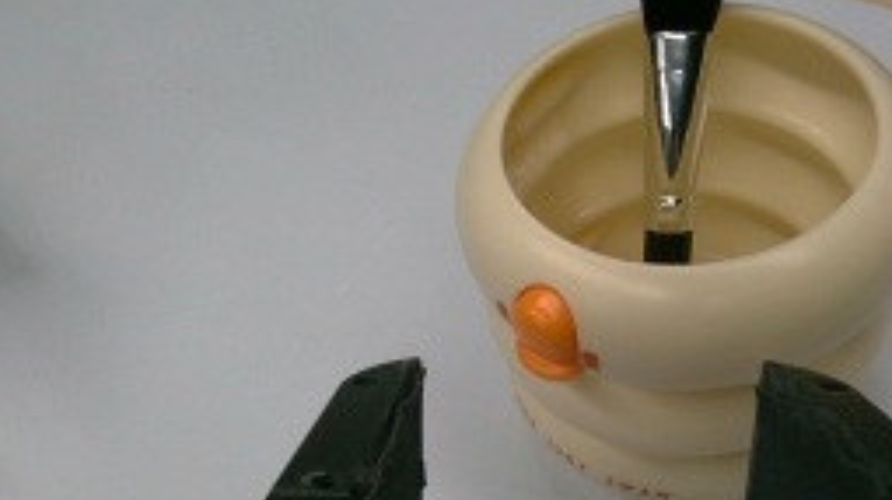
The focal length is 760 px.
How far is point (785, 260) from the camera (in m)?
0.141
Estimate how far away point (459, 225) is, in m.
0.170
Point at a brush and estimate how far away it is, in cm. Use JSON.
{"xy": [676, 82], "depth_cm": 17.5}
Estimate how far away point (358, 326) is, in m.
0.275
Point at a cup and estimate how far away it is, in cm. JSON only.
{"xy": [694, 270], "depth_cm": 14.2}
